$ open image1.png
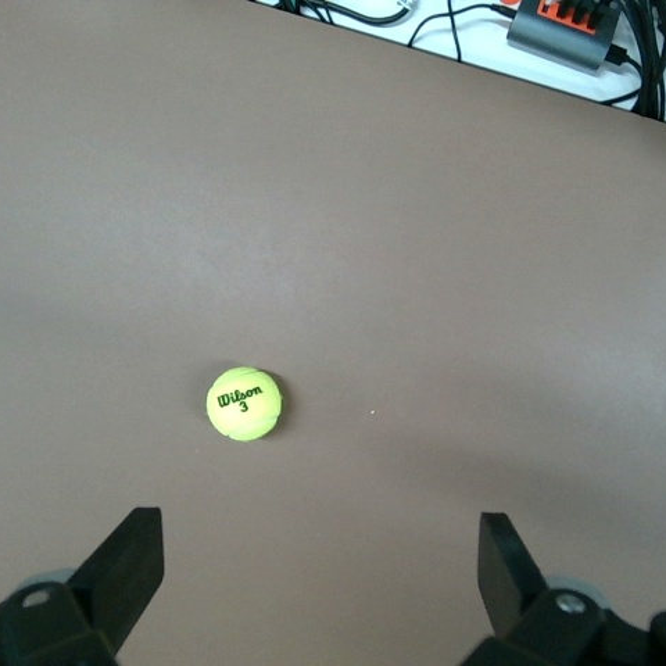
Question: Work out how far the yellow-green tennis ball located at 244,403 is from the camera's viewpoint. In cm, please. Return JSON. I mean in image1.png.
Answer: {"value_cm": 48.5}

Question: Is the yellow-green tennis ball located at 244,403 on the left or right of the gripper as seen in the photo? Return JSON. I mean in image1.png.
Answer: {"value": "left"}

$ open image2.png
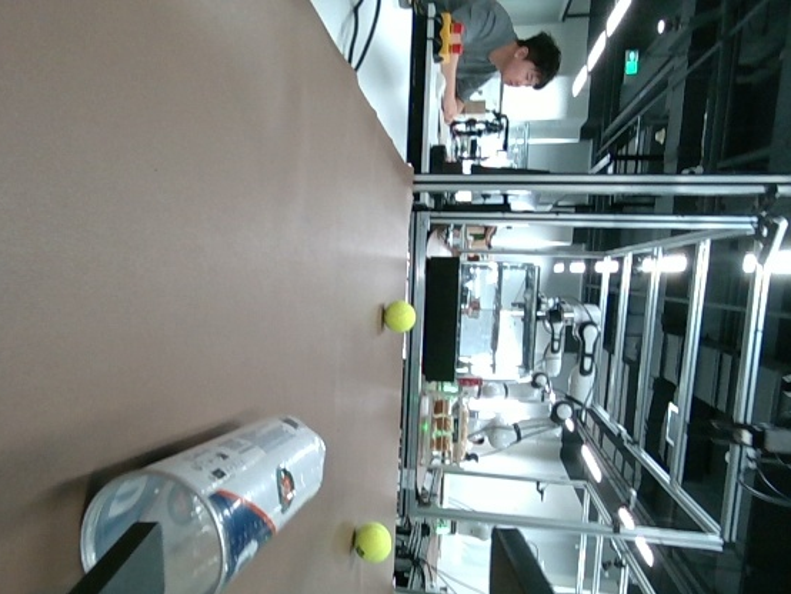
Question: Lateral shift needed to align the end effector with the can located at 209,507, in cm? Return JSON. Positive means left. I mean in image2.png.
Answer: {"left_cm": 6.3}

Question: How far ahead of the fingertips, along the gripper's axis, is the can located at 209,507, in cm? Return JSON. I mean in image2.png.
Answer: {"value_cm": 9.7}

